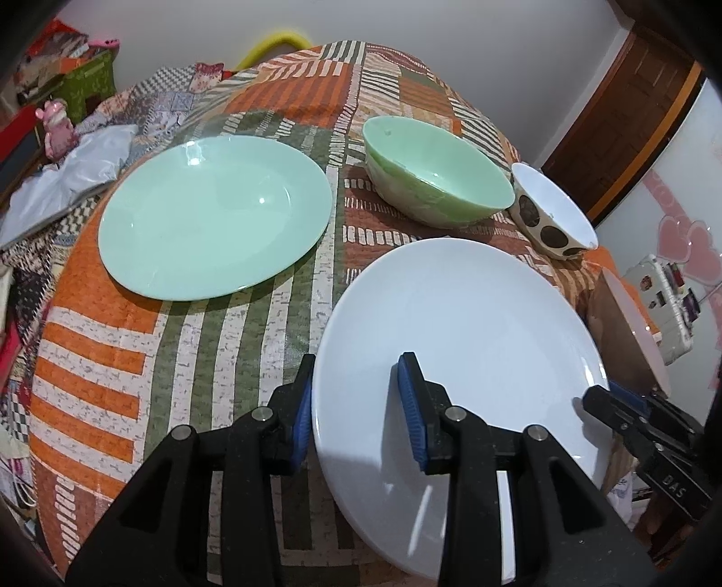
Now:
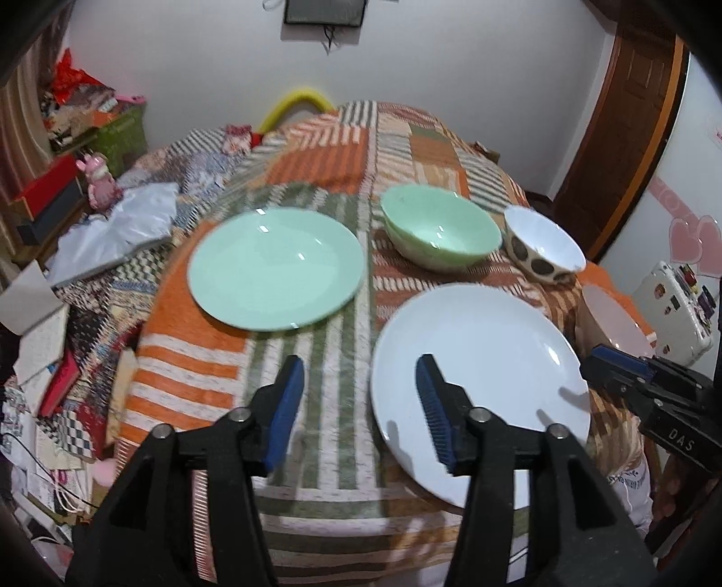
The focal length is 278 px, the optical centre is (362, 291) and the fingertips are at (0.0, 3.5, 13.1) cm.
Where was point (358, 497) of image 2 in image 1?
[316, 560]
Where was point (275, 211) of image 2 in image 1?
[223, 138]
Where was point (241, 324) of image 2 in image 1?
[150, 292]
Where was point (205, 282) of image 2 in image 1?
[118, 233]
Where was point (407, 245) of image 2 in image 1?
[393, 185]
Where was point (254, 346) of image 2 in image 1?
[167, 323]
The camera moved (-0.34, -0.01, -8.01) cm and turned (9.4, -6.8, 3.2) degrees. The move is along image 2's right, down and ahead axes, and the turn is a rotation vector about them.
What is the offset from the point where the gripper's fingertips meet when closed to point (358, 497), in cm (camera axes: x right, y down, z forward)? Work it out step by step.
Same point in image 1: (316, 560)
Lens distortion: too large to triangulate
Estimated depth ≈ 13.7 cm
Right of the camera ≈ -0.2 cm
Down from the camera ≈ 12.7 cm
From the fingertips = (right, down, depth) - fingertips = (-0.2, 12.7, 13.7) - (0.0, 3.5, 13.1) = (-0.2, 9.2, 0.6) cm
Between the fingers? no
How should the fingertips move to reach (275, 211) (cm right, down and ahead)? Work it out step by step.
Same point in image 1: (223, 138)
Lens distortion: too large to triangulate
Estimated depth ≈ 32.8 cm
Right of the camera ≈ -10.8 cm
Down from the camera ≈ -10.1 cm
From the fingertips = (right, down, depth) - fingertips = (-10.8, -10.1, 32.8) - (0.0, 3.5, 13.1) = (-10.8, -13.6, 19.7) cm
Between the fingers? no
